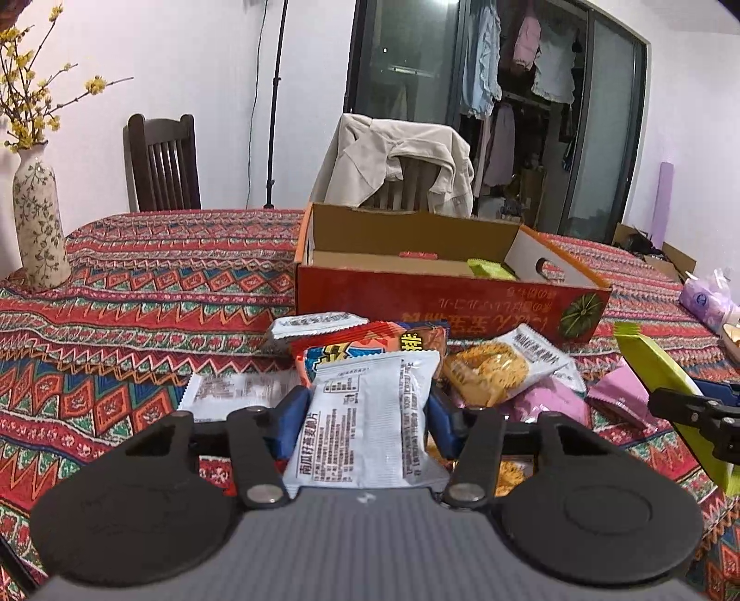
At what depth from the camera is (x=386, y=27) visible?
1.553 m

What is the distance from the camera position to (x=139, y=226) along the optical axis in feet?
1.753

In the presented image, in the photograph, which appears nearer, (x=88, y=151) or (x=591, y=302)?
(x=591, y=302)

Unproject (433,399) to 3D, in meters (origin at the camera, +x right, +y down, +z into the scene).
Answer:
(0.025, 0.035, 0.126)

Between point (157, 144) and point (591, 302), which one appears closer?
point (591, 302)

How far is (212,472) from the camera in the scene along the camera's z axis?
0.169 meters

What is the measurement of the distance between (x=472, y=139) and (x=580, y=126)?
117.9cm

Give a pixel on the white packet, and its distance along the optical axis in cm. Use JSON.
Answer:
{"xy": [370, 421], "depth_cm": 12.3}

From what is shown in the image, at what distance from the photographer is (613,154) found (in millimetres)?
2011

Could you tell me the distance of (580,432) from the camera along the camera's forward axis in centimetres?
7.8

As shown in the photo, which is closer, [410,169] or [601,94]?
[410,169]

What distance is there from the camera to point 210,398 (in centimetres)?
20.4

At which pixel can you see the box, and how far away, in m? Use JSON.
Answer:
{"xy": [444, 300], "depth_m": 0.286}

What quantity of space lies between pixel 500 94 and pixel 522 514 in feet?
9.390

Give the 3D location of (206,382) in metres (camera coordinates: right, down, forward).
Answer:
(-0.109, 0.050, 0.214)

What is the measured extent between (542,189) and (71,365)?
425.7 centimetres

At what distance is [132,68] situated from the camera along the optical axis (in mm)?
535

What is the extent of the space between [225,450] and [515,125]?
3956mm

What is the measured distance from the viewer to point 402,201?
1245mm
